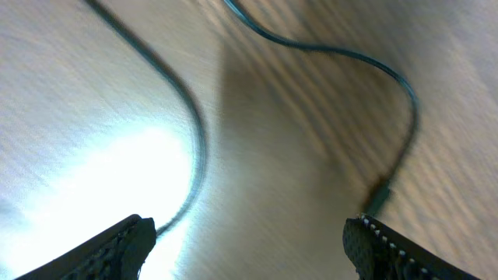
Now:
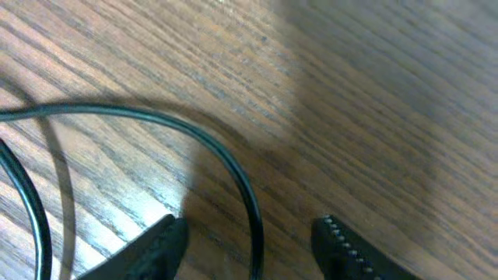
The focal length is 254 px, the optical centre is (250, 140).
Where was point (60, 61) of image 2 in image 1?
[335, 20]
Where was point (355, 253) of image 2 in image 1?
on the gripper
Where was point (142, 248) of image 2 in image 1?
on the gripper
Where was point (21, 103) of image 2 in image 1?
[309, 38]
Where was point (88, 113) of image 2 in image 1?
[342, 55]
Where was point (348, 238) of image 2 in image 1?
on the gripper
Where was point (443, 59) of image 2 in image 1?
out of view
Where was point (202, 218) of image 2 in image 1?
[381, 124]
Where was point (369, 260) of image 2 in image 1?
on the gripper
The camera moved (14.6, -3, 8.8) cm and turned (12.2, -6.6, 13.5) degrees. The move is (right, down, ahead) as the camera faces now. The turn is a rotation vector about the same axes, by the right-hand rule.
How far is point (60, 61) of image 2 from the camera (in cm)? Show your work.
Match in image 1: (335, 20)
Lens distortion: small
Without the rotation = (335, 20) rotated by (-12.2, 6.6, -13.5) degrees = (337, 59)
Disparity in x = 337 - 60 = 277 px
Pixels from centre = 337 - 250 = 87 px
Depth = (focal length * move right - pixels from centre * move ahead) / disparity = (254 * 14.6 - 87 * 8.8) / 277 = (3708.4 - 765.6) / 277 = 2942.8 / 277 = 10.6 cm
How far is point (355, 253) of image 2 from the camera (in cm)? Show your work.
Match in image 1: it moves with the camera, so can't triangulate
Estimated depth: about 6.7 cm
